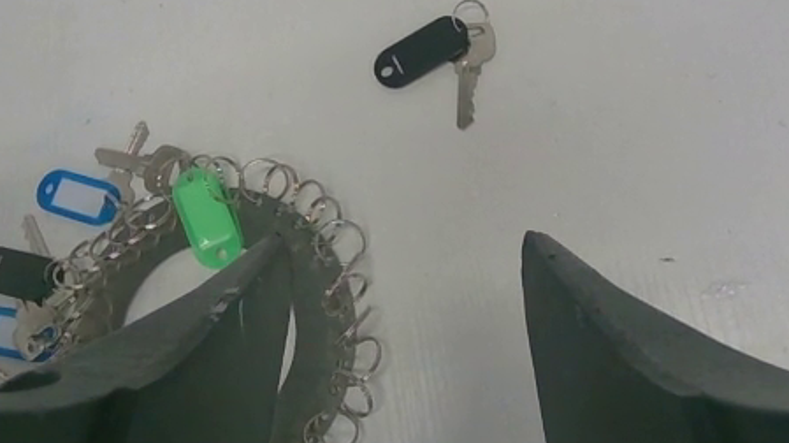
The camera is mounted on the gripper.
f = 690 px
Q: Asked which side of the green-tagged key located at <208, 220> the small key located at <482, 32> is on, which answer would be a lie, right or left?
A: left
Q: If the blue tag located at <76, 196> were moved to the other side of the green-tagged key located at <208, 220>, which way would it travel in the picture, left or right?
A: right
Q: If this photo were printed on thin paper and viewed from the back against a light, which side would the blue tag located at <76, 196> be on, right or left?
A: right
